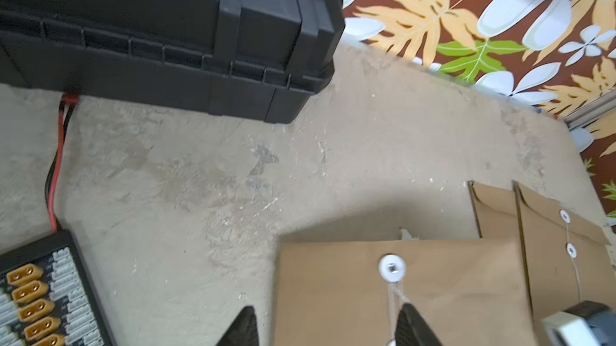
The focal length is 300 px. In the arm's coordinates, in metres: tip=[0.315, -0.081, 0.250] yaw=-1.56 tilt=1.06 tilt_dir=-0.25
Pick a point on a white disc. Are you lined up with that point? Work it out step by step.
White disc: at (392, 264)
Where the gripper would land if lowered vertically: (230, 335)
Offset right in the image ≈ 0.117 m
Offset up in the image ≈ 0.050 m
Image right, in the arm's axes = (cos(yaw), sin(yaw)) = (cos(-1.56), sin(-1.56)) = (0.011, -1.000)
Image up, in the arm's axes = (-sin(yaw), cos(yaw)) = (1.000, 0.011)
Move = offset right × image right + offset up × image up = 0.117 × (0.011, -1.000) + 0.050 × (1.000, 0.011) = (0.051, -0.116) m
New position = tip + move = (0.315, -0.081) + (0.051, -0.116) = (0.366, -0.197) m
Distance to move = √(0.051² + (-0.116)²) = 0.127 m
Lined up (within 0.02 m)? 0.127 ≥ 0.02, so no
